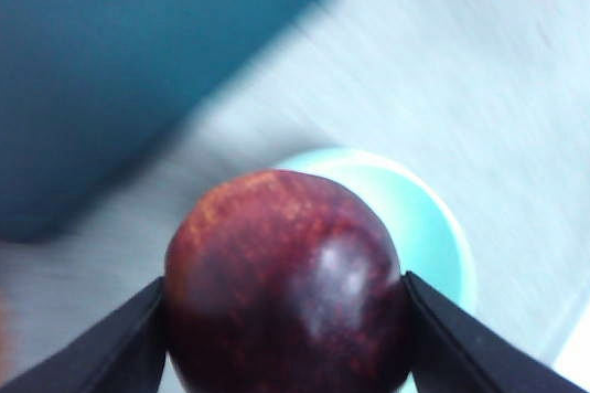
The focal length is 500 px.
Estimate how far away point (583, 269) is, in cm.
31.8
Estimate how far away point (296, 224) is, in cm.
10.0
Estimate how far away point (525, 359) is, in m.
0.082
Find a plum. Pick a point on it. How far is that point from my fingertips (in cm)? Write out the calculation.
Where the fingertips would meet: pixel (292, 288), depth ≈ 12.3 cm
Plum: pixel (286, 300), depth ≈ 9.4 cm
Ahead = object depth − fingertip depth = 9.4 − 12.3 = -2.9 cm
Right of the fingertips ≈ -0.1 cm
Down from the fingertips ≈ -0.5 cm
Distance = √(ahead² + right² + down²) = √((-2.9)² + (-0.1)² + (-0.5)²) = 2.9 cm
